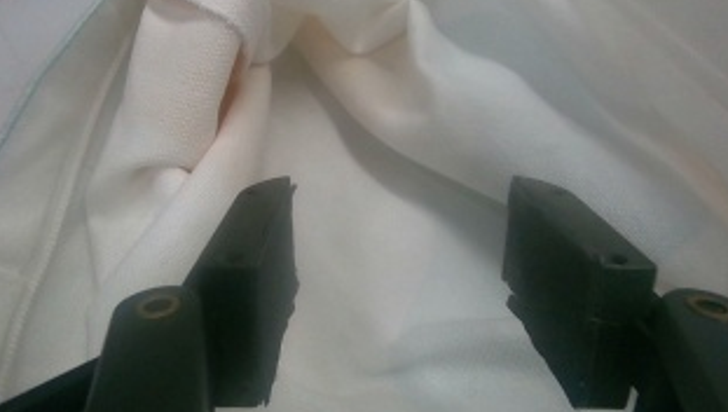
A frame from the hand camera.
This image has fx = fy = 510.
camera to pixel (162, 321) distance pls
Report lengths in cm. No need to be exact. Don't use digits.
Seven centimetres

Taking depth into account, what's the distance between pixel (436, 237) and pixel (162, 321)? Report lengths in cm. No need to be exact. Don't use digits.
Thirteen centimetres

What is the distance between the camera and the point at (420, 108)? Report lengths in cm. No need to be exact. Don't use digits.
Seventeen centimetres

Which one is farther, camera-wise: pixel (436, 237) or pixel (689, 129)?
Pixel (436, 237)

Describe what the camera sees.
Pale, off-white fabric fills the view, with thick folds bunched together near the top and smoother cloth below. Two dark gripper jaws reach in from the lower left and lower right.

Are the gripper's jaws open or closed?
Open, with nothing between the tips.

